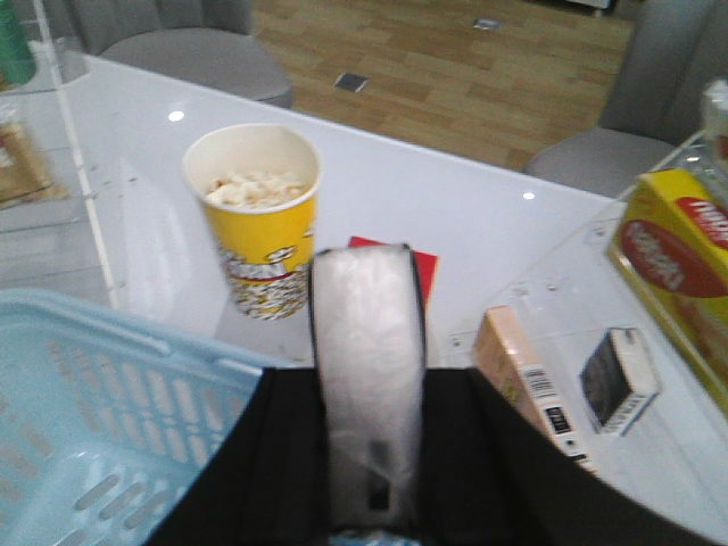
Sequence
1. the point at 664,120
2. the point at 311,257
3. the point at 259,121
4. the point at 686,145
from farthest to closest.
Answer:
the point at 664,120 → the point at 259,121 → the point at 311,257 → the point at 686,145

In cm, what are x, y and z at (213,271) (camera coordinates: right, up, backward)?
(-16.4, -1.3, -62.4)

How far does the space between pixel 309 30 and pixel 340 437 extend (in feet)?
9.26

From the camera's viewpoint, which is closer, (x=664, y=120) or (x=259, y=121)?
(x=259, y=121)

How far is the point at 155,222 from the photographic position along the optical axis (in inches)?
26.26

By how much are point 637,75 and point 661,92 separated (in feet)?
0.23

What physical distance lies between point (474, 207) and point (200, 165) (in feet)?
1.20

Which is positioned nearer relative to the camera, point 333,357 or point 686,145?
point 333,357

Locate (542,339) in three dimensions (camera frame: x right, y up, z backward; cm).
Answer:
(15.8, -6.9, -49.0)

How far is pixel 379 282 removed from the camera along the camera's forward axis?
0.332ft

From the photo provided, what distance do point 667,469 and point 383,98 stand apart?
2.03 m

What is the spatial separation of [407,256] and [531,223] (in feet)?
2.09

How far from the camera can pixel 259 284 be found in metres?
0.53

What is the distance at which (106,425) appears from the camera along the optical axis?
449mm

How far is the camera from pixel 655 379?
0.40 meters

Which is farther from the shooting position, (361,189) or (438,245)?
(361,189)

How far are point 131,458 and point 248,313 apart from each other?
0.17m

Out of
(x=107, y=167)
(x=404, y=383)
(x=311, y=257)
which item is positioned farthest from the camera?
(x=107, y=167)

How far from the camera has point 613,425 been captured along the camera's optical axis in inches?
16.91

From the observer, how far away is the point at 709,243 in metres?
0.37

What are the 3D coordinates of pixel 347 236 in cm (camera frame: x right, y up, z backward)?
(-1.6, 2.9, -67.1)

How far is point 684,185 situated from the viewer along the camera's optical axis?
1.332 feet

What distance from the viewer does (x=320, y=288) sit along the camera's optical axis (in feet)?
0.34
